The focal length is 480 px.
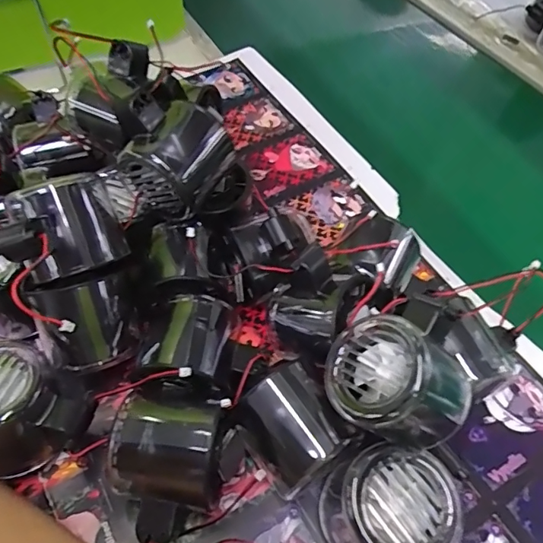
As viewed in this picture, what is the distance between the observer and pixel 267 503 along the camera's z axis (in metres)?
0.271

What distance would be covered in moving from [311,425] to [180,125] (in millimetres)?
192

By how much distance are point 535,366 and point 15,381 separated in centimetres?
32.5

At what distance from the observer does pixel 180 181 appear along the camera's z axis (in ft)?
0.957

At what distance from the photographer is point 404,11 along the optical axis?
769 millimetres

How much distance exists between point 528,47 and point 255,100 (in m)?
0.355

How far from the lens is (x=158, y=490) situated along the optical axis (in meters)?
0.243

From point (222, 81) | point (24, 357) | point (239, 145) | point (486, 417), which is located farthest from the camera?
point (222, 81)

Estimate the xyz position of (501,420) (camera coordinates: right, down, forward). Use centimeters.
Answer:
(14.6, 9.5, 30.3)

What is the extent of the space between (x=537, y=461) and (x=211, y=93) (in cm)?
35.5

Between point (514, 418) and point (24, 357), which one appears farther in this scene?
point (514, 418)

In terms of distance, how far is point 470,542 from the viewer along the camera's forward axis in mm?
262

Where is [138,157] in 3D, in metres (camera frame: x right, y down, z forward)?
(-0.079, -0.067, 0.280)

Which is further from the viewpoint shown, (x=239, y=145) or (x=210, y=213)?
(x=239, y=145)

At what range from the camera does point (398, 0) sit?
0.763m

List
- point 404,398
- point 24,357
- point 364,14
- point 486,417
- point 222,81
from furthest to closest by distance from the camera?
1. point 364,14
2. point 222,81
3. point 486,417
4. point 24,357
5. point 404,398

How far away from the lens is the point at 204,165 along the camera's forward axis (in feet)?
0.989

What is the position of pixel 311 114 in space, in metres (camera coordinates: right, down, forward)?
(0.038, -0.151, 0.457)

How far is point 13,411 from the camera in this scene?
24.1cm

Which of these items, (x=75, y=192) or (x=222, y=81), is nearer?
(x=75, y=192)

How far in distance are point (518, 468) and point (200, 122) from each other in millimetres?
286

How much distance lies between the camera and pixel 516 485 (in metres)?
0.280

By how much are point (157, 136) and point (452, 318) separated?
0.645 feet
